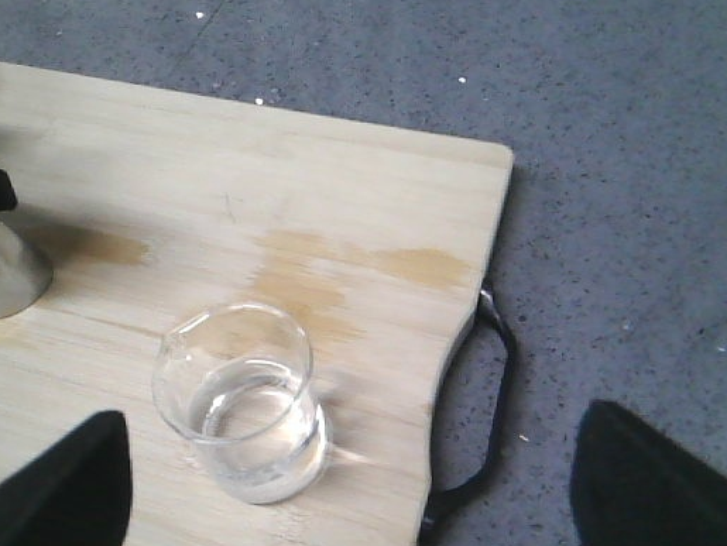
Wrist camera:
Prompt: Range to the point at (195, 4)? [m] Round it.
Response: 0.47 meters

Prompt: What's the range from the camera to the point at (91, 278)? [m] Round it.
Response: 0.31 meters

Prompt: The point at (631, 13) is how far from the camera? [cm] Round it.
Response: 43 centimeters

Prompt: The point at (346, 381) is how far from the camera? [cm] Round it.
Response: 27 centimeters

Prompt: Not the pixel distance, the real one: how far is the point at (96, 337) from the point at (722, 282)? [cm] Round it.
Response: 27 centimeters

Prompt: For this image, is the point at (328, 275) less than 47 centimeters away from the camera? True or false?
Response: True

